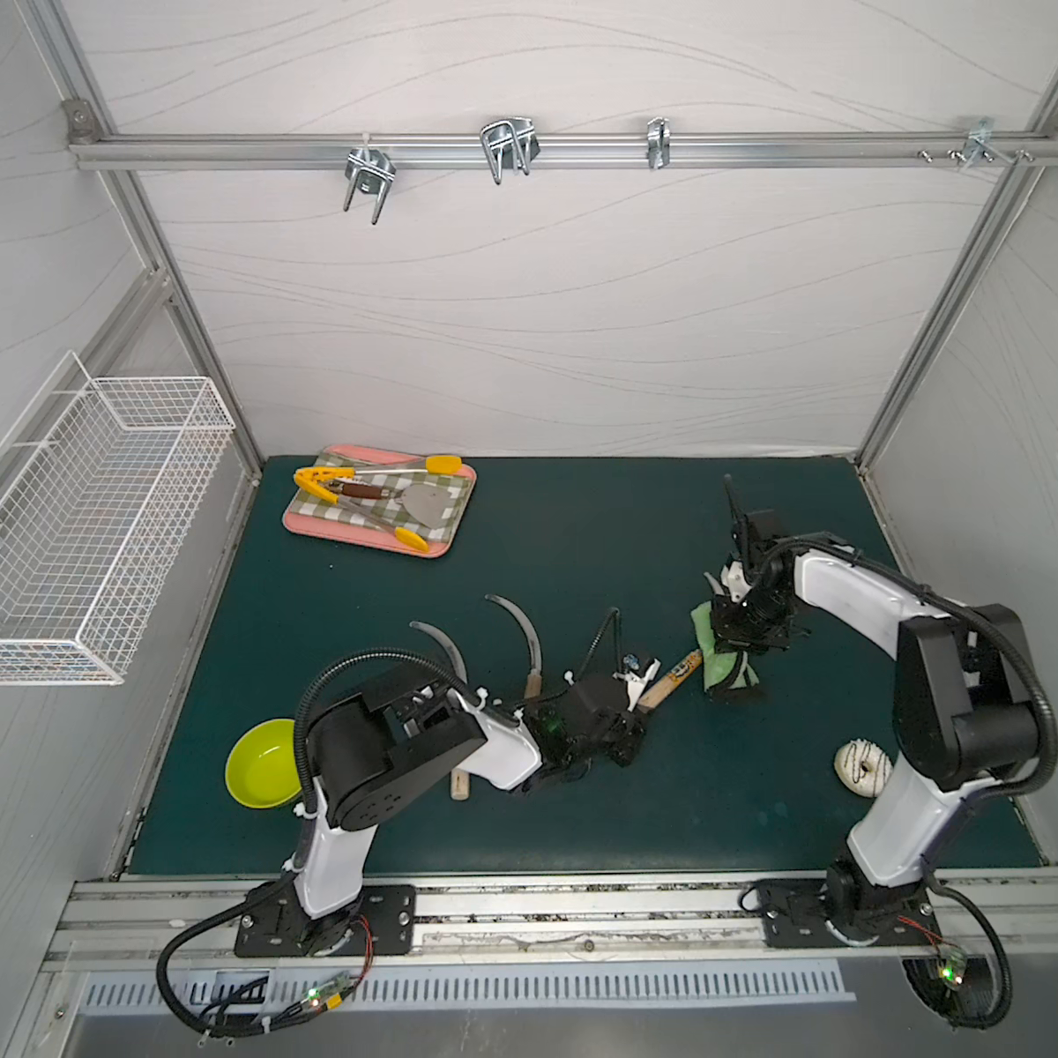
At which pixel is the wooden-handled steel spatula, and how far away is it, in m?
(429, 505), 1.152 m
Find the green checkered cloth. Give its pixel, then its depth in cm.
(367, 489), 116.5 cm
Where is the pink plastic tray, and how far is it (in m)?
(410, 502), 1.145 m
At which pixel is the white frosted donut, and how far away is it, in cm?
(858, 763), 84.7 cm
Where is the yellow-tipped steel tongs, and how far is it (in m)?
(447, 465), 1.211 m
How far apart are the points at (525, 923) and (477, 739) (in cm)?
39.7
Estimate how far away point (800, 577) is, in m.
0.68
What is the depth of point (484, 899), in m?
0.77
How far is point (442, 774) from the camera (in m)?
0.51
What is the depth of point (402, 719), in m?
0.55
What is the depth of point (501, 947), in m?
0.74
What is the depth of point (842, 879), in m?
0.67
